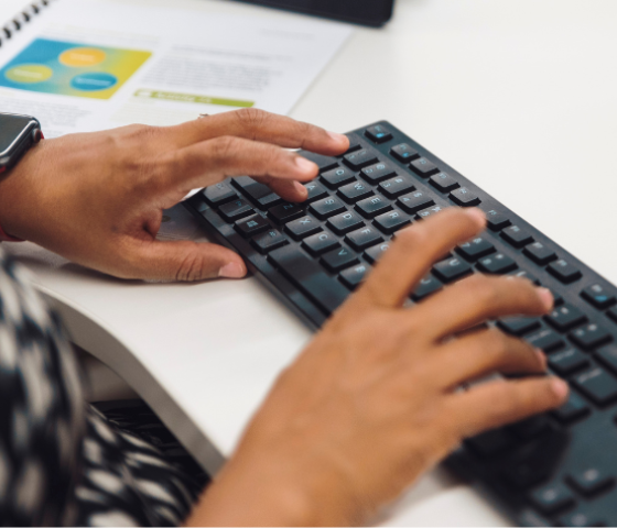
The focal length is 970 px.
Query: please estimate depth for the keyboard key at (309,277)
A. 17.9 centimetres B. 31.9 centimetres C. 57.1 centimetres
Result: C. 57.1 centimetres
